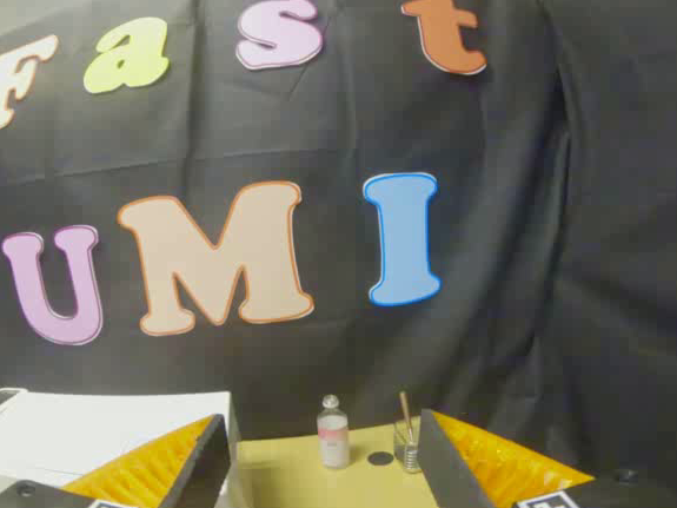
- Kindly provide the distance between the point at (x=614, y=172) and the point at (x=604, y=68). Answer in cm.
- 29.8 centimeters
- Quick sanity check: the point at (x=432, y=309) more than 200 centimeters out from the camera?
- no
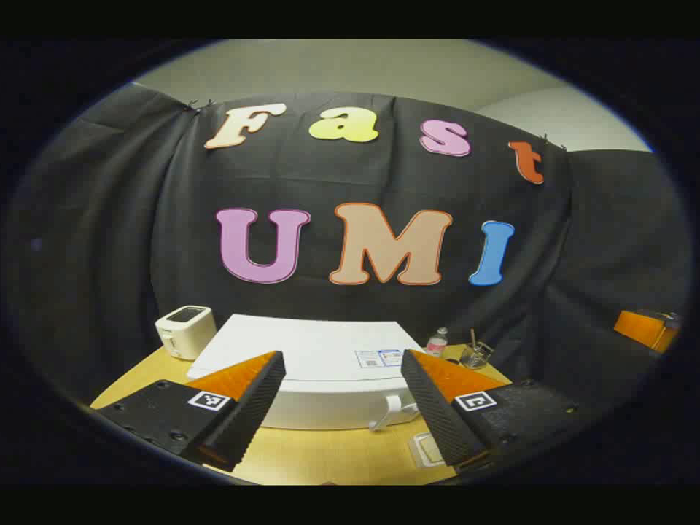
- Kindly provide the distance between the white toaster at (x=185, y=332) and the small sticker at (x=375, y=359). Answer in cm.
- 53.0 centimeters
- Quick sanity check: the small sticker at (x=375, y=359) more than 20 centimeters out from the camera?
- yes
